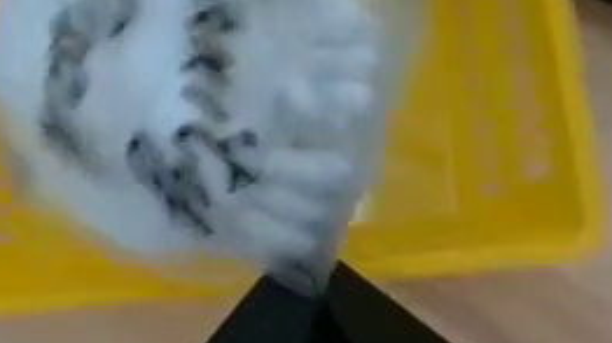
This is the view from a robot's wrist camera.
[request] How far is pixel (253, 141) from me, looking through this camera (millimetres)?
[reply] 96
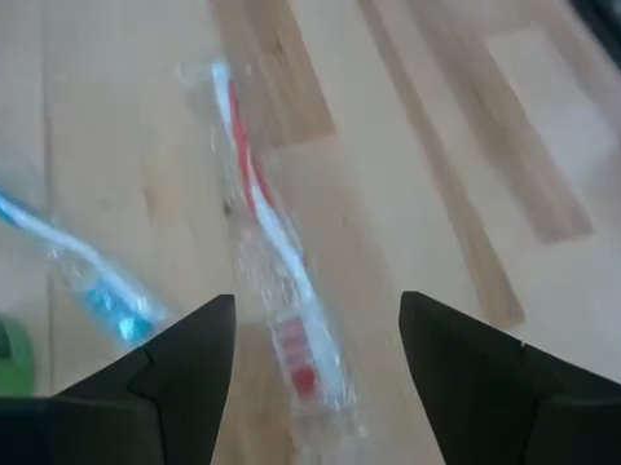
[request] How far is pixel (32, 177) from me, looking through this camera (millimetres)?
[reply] 184
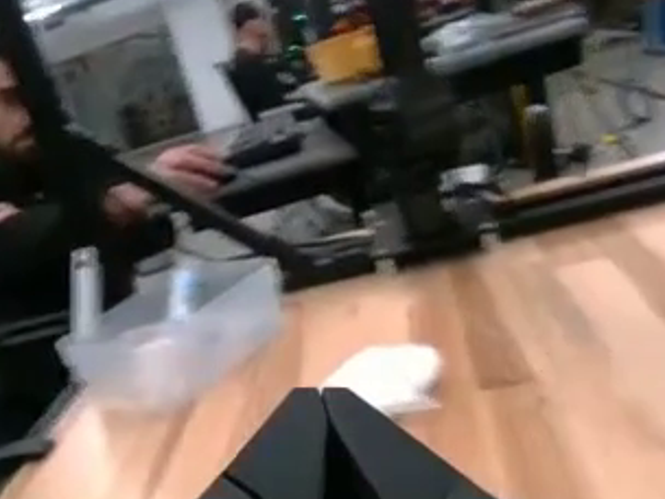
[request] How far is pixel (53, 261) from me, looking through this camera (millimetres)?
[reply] 1267
